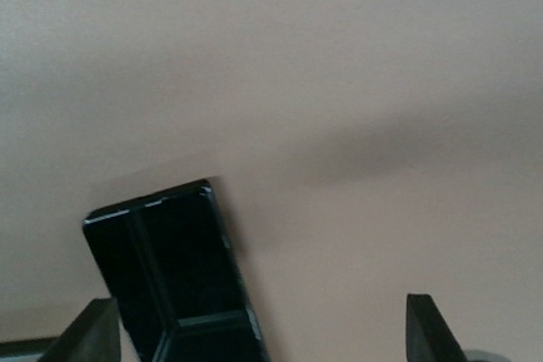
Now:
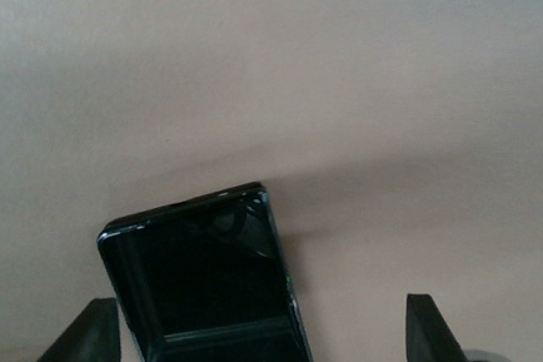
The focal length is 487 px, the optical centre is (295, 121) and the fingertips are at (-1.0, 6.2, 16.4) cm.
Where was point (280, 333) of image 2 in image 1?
[240, 326]
